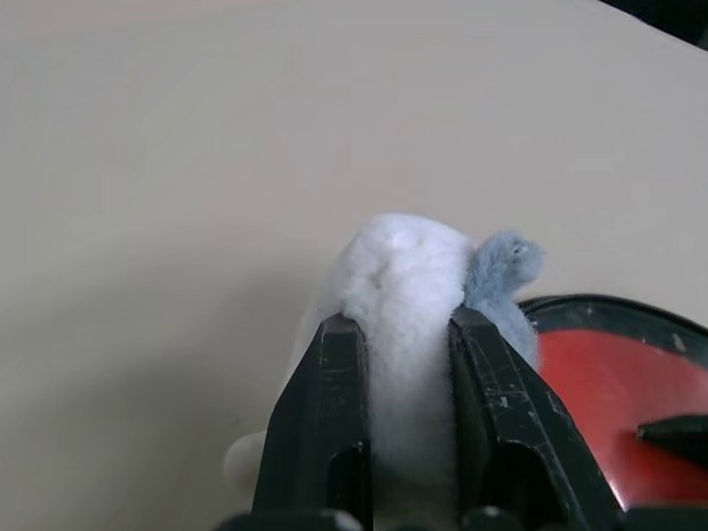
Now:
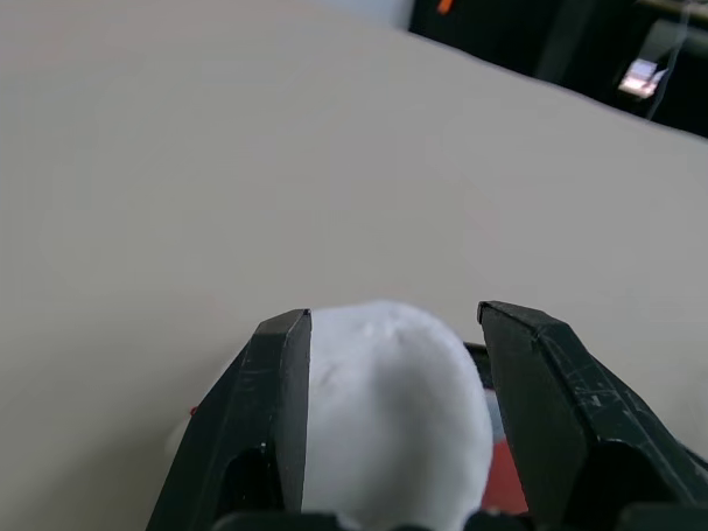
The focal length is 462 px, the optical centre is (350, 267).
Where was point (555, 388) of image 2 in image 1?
on the gripper
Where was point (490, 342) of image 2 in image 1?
on the gripper
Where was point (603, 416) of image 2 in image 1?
on the gripper
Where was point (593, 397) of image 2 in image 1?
on the gripper
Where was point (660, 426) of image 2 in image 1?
on the gripper
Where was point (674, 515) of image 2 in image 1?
on the gripper
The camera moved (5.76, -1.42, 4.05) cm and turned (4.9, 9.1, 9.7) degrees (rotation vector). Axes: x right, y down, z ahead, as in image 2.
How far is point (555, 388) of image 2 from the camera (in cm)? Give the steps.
In image 1: it moves with the camera, so can't triangulate
Depth ≈ 6.8 cm
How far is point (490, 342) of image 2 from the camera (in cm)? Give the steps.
In image 1: it moves with the camera, so can't triangulate
Depth ≈ 9.8 cm
